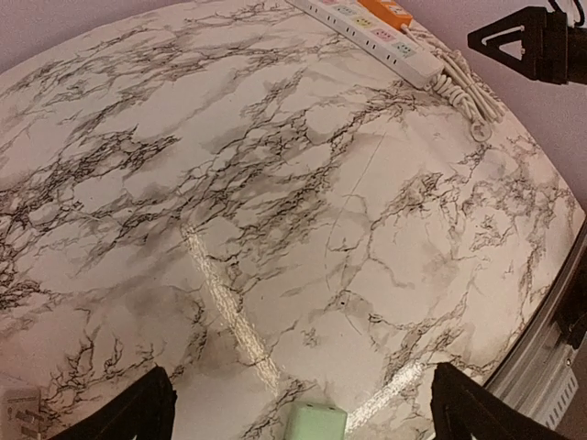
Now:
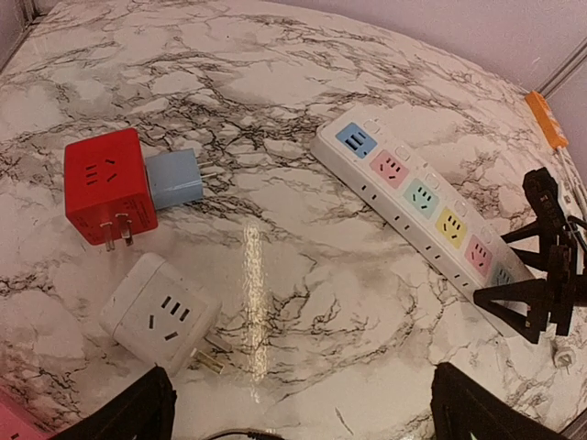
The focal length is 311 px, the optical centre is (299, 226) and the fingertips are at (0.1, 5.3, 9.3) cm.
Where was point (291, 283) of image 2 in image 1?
[76, 340]
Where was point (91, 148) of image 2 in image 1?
out of view
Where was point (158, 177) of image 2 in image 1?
out of view
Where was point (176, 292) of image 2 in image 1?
out of view
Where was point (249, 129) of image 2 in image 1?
[17, 212]
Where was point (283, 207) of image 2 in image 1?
[53, 272]
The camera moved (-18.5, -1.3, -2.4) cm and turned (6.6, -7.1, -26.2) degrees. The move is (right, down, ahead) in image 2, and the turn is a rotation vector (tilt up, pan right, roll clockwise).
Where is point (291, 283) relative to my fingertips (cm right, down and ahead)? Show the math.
Same point in image 1: (76, 340)
Lens distortion: too large to triangulate
Depth ~ 24.4 cm
Right of the camera = (x - centre x) * depth / focal length = (291 - 299) * 24.4 / 311 = -0.6 cm
Down from the camera = (y - centre y) * depth / focal length = (283 - 226) * 24.4 / 311 = 4.5 cm
Offset = (right, down, depth) - fingertips = (-0.6, 4.5, 24.4) - (0.1, 5.3, 9.3) = (-0.7, -0.8, 15.1) cm
If I closed now, would that point be between the fingertips? no
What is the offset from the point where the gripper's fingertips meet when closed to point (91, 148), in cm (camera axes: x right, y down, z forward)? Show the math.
Same point in image 1: out of view, so can't triangulate
Depth ~ 18.1 cm
Right of the camera ~ -14.7 cm
Down from the camera ~ -5.5 cm
Offset = (right, down, depth) - fingertips = (-14.7, -5.5, 18.1) - (0.1, 5.3, 9.3) = (-14.8, -10.8, 8.8) cm
If I closed now, would that point be between the fingertips? no
